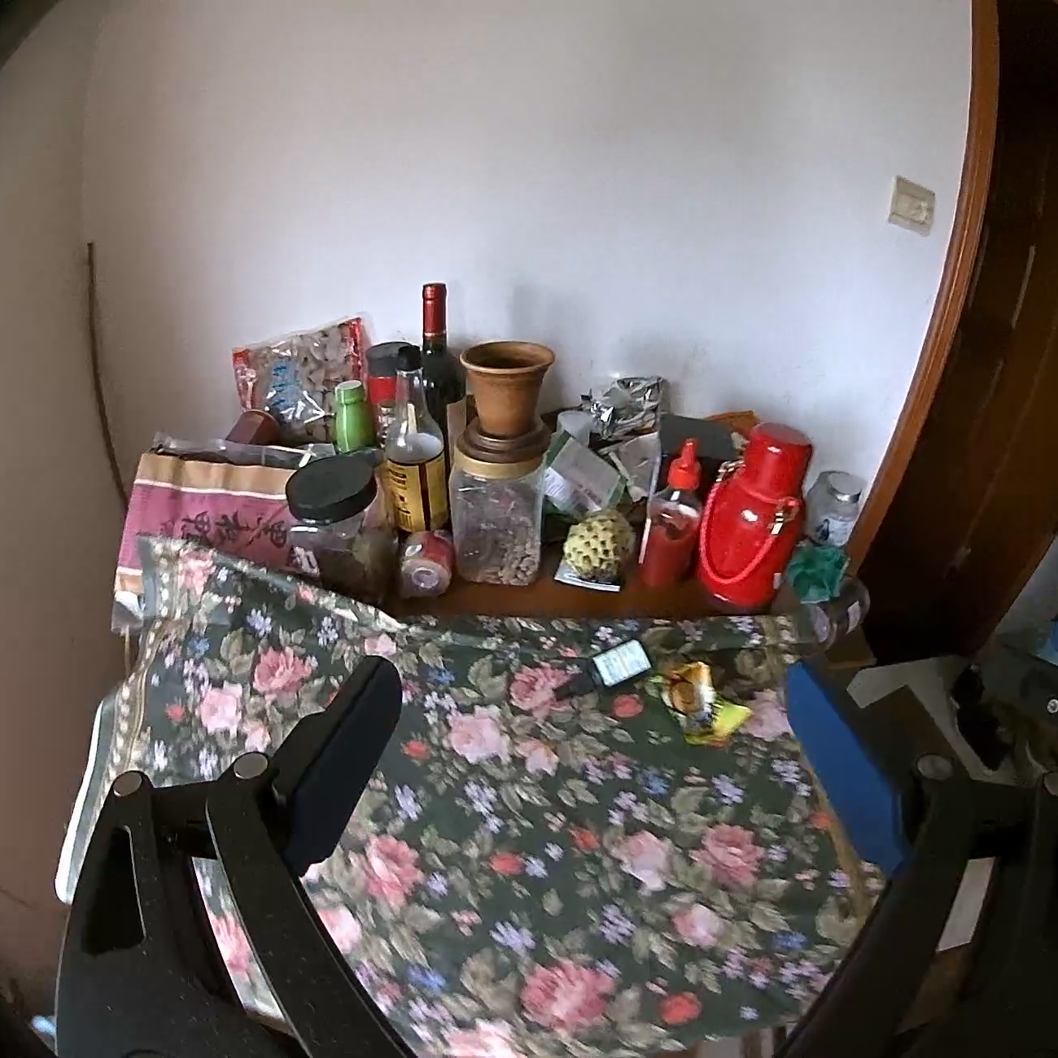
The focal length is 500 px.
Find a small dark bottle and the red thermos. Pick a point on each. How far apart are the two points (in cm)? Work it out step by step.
Small dark bottle: at (613, 668), depth: about 40.3 cm
Red thermos: at (751, 522), depth: about 45.5 cm
Offset in the image plane: about 17.9 cm
Depth offset = 45.5 - 40.3 = 5.2 cm
Total distance = sqrt(offset in the image plane^2 + depth offset^2) = sqrt(17.9^2 + 5.2^2) = 18.6 cm
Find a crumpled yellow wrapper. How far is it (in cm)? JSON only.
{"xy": [698, 702], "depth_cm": 40.9}
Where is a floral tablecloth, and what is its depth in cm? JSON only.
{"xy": [511, 815], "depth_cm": 32.6}
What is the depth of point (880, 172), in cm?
50.8
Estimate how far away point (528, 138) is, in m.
0.486
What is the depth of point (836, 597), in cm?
76.6
